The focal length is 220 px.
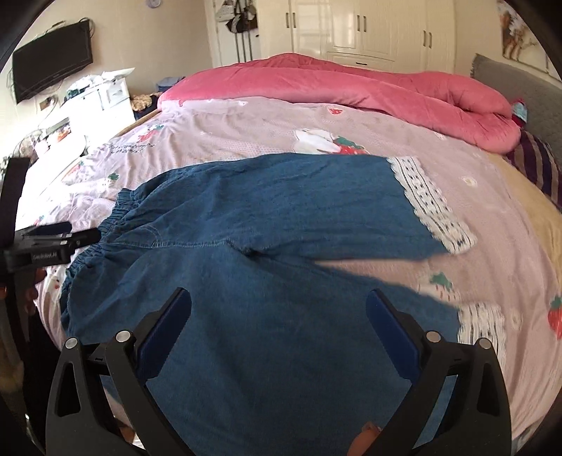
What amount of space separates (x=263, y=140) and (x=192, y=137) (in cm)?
19.2

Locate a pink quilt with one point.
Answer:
(351, 84)

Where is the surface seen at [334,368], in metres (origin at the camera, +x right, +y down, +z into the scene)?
(0.039, 0.097, 0.125)

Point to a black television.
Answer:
[53,68]

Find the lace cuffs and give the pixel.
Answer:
(432,207)

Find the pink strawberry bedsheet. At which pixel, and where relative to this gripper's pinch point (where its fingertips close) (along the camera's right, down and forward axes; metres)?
(246,126), offset (-0.077, -0.280, 0.328)

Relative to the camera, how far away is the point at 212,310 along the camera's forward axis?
0.16m

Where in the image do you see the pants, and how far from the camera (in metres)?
(267, 253), 0.194 metres

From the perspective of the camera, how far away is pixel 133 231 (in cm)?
23.3

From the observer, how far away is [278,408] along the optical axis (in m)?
0.11

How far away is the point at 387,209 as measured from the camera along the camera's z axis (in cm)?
24.7

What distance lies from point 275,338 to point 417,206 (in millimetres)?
251

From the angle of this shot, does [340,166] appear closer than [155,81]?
Yes

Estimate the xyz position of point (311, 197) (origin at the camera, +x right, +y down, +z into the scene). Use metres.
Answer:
(0.040, -0.041, 0.262)

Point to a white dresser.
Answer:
[102, 102]

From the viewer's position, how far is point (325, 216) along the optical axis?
0.24 m

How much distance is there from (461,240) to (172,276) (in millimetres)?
338

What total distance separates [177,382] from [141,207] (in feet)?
0.76

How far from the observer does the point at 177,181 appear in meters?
0.28

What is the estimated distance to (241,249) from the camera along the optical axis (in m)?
0.20

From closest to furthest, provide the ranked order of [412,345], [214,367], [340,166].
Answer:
[412,345], [214,367], [340,166]

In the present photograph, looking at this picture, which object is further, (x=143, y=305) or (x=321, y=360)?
(x=143, y=305)

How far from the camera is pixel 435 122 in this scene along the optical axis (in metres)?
0.47
